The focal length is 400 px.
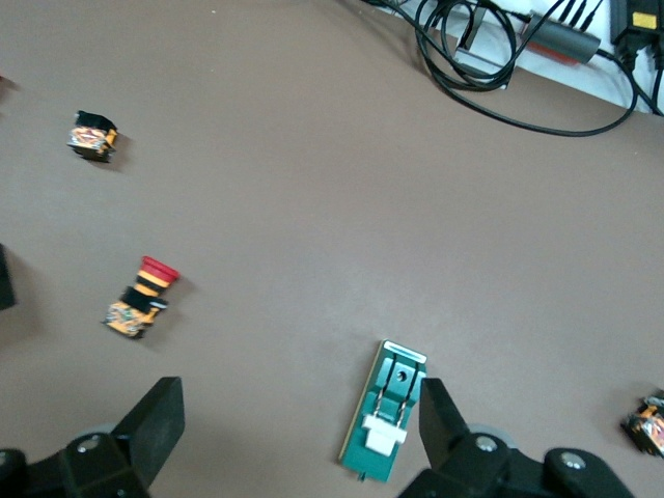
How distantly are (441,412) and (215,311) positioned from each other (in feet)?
1.055

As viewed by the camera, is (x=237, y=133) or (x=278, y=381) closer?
(x=278, y=381)

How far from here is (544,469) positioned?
99 mm

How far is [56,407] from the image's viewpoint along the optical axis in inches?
14.61

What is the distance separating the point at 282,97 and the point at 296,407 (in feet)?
1.146

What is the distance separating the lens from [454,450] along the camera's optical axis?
10.5cm

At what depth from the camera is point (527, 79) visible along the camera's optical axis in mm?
509

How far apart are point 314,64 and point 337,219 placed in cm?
20.6

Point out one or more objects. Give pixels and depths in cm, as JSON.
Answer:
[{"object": "load switch", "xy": [386, 423], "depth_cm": 34.3}]

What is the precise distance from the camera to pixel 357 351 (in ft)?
1.322

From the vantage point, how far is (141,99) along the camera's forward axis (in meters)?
0.468

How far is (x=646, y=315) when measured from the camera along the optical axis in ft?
1.420

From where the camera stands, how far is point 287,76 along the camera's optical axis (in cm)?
48.9

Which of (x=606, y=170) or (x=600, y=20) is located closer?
(x=606, y=170)

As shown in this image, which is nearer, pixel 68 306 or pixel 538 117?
pixel 68 306

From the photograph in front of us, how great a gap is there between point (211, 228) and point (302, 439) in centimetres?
23.2

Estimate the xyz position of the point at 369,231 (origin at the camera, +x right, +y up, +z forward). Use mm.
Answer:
(38, 23, 439)

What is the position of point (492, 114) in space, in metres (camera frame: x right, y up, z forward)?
(0.192, 0.169, 0.487)
